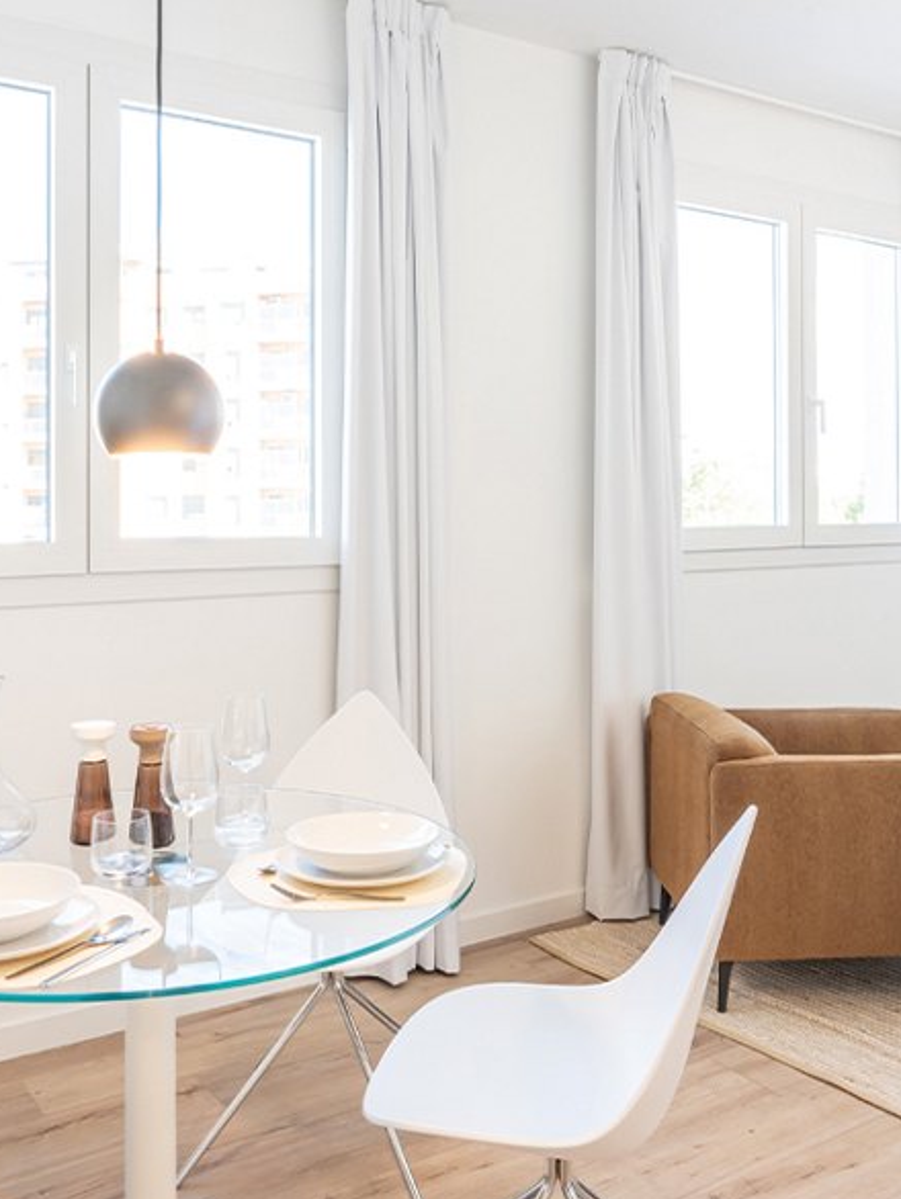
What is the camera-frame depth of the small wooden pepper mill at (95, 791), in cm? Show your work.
Edge pixels: (93, 720), (89, 847)
Real span parallel to the image plane ≈ 21.2 cm
Span in pixels = √((93 - 89)² + (847 - 720)²) = 127 px
Focal length ≈ 1240 px
Distance = focal length × real span / span in pixels = 1240 × 21.2 / 127 = 207.0 cm
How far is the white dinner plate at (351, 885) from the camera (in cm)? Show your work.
Edge pixels: (273, 874), (451, 855)
Real span parallel to the image plane ≈ 27.9 cm
Span in pixels = √((451 - 273)² + (874 - 855)²) = 179 px
Distance = focal length × real span / span in pixels = 1240 × 27.9 / 179 = 193.3 cm
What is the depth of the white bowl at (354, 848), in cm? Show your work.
Edge pixels: (284, 844), (442, 837)
Real span parallel to the image plane ≈ 26.0 cm
Span in pixels = √((442 - 284)² + (844 - 837)²) = 158 px
Distance = focal length × real span / span in pixels = 1240 × 26.0 / 158 = 204.1 cm
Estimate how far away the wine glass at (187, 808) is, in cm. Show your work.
Edge pixels: (189, 728), (186, 888)
Real span parallel to the image plane ≈ 26.4 cm
Span in pixels = √((189 - 186)² + (888 - 728)²) = 160 px
Distance = focal length × real span / span in pixels = 1240 × 26.4 / 160 = 204.6 cm
